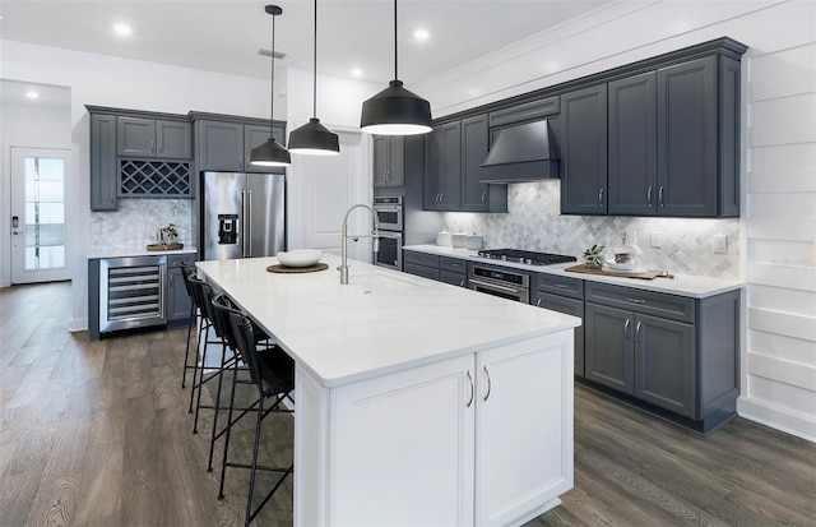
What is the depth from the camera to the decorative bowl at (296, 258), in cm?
366.4
